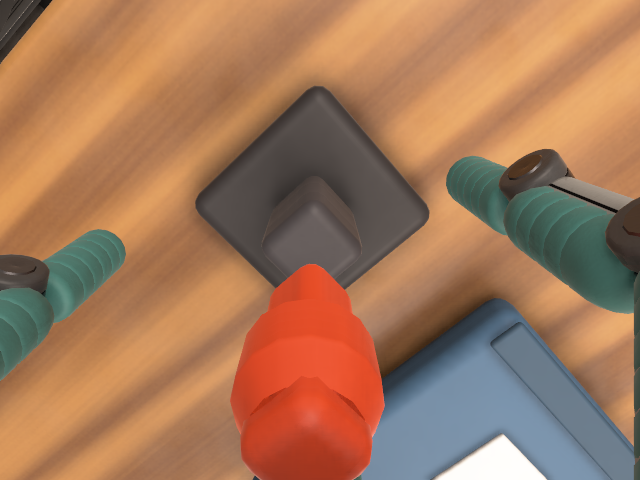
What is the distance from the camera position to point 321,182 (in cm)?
18.5

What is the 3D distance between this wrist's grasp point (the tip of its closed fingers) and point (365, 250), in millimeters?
54

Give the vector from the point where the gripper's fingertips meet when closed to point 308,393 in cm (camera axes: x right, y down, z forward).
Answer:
(0.4, -0.1, -9.6)

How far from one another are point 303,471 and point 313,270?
0.05 meters

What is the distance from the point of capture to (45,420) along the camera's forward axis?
26.0 centimetres

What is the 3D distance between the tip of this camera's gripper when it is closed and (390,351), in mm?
99

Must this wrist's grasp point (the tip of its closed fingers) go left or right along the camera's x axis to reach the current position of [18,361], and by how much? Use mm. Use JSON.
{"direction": "left", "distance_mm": 61}

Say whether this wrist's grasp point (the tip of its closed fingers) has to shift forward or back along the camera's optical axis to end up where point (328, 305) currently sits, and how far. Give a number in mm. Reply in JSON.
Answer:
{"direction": "back", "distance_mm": 75}

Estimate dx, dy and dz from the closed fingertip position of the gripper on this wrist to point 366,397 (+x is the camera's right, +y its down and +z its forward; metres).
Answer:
(0.013, 0.002, -0.089)

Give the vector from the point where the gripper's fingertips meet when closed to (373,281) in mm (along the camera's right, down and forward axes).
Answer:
(33, -3, 68)

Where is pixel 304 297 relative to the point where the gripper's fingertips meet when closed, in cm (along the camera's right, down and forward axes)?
(0.2, -1.2, -6.6)

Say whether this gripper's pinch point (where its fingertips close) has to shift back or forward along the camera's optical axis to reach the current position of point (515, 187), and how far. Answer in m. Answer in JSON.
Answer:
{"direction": "back", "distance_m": 0.059}

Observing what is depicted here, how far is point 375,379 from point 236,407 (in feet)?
0.08

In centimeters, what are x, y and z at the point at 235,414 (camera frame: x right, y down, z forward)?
(-1.5, 3.0, 8.0)

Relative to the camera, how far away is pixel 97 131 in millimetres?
208

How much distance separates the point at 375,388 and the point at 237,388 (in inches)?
0.94

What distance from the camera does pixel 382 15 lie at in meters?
0.19

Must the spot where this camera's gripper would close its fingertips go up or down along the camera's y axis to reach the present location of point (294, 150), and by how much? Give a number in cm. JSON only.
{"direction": "up", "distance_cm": 6.3}

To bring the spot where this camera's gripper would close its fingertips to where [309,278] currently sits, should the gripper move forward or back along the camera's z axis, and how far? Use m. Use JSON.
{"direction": "back", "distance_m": 0.056}

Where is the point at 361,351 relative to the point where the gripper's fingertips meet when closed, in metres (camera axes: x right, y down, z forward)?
(0.013, -0.005, -0.085)
